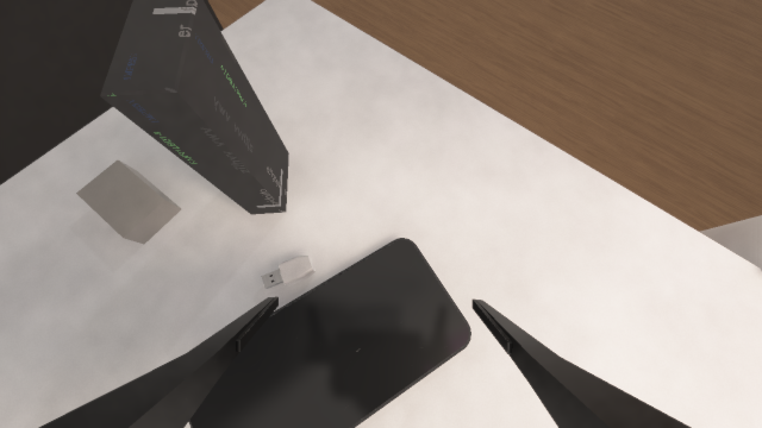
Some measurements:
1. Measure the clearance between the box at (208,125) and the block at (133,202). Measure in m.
0.05 m
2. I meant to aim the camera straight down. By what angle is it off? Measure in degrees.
20°
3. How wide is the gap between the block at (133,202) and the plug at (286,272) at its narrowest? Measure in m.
0.08 m
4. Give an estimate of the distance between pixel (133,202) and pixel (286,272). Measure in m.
0.11 m
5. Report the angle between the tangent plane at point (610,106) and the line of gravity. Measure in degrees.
90°
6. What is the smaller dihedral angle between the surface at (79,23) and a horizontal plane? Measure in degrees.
90°
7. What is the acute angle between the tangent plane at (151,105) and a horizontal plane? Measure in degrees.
90°
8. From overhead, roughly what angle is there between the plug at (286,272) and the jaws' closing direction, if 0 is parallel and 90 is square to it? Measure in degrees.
24°
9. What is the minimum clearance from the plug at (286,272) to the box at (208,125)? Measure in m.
0.04 m
